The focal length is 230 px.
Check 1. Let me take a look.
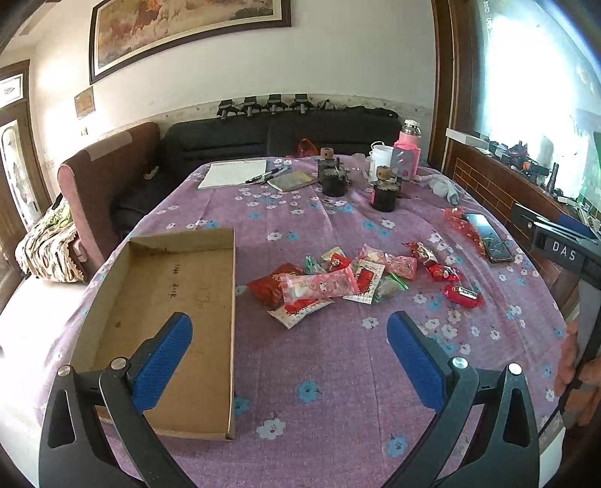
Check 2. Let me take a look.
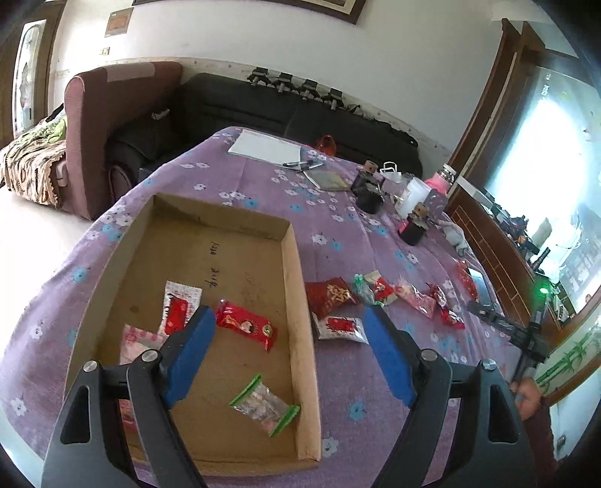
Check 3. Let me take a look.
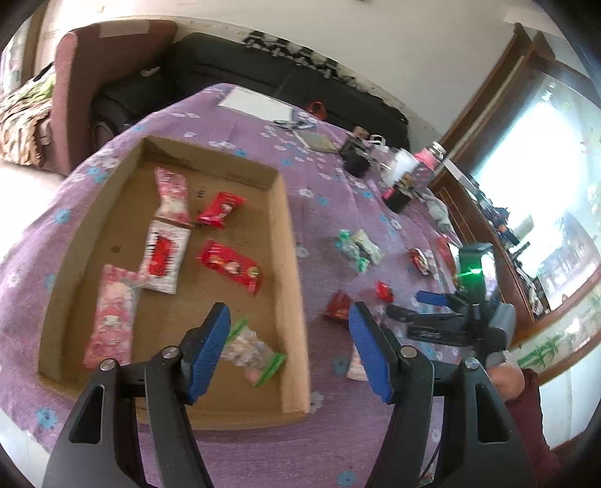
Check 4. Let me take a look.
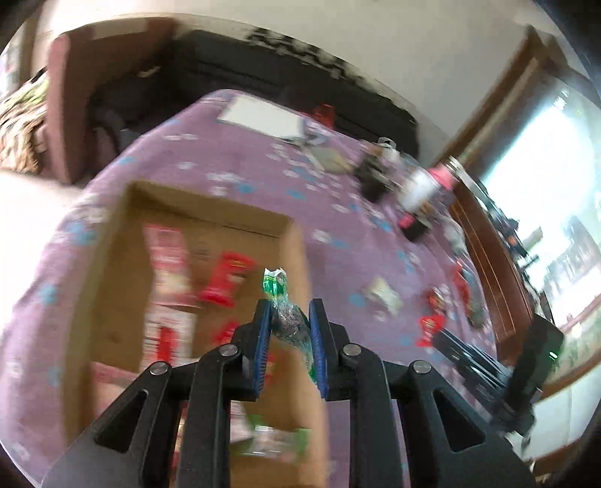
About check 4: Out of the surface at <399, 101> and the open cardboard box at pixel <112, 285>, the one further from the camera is the surface at <399, 101>.
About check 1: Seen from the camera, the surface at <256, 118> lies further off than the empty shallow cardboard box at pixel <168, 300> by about 114 cm.
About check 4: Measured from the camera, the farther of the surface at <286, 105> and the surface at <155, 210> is the surface at <286, 105>.
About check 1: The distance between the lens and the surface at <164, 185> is 141 cm.
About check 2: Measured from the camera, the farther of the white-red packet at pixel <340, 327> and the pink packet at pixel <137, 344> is the white-red packet.
